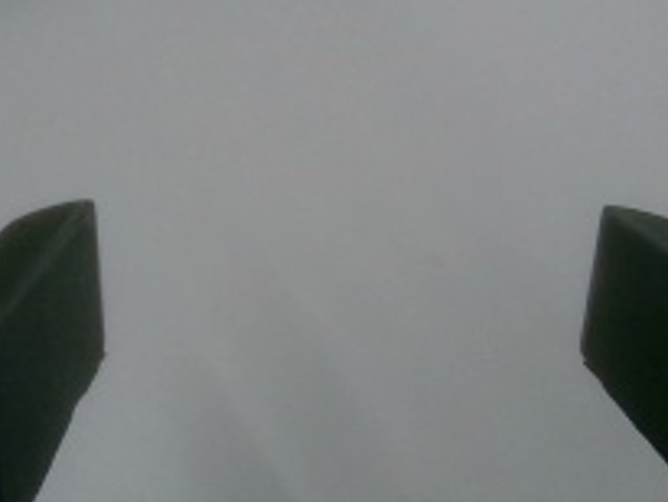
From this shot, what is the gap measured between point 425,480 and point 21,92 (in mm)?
196

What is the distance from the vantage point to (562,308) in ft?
0.73

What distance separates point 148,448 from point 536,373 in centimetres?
10.9

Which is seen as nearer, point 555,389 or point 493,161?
point 555,389

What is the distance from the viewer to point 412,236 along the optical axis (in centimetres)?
23.3

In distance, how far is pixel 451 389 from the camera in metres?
0.20

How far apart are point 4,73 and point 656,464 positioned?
25.3 cm

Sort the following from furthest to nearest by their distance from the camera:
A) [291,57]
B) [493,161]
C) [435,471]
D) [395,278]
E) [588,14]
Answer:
[588,14] > [291,57] > [493,161] > [395,278] > [435,471]

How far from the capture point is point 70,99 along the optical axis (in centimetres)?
25.5

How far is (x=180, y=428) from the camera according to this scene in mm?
188

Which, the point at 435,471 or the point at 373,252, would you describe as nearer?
the point at 435,471

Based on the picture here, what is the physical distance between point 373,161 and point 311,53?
0.203ft

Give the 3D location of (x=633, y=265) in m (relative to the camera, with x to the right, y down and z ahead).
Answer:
(0.038, 0.002, 0.093)

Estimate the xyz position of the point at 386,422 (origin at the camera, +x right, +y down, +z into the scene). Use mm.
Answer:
(13, 46, 196)

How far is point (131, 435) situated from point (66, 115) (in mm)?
126

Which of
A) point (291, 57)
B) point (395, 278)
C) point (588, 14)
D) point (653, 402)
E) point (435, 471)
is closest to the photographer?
point (653, 402)

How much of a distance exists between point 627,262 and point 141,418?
0.14 m

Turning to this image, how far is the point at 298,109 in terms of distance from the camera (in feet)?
0.86

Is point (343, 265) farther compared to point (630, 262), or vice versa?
point (343, 265)

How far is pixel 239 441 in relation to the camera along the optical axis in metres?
0.19

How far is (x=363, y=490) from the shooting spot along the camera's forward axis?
0.605 feet

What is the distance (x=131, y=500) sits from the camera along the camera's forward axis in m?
0.18

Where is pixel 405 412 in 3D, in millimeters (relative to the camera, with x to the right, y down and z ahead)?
(19, 43, 198)
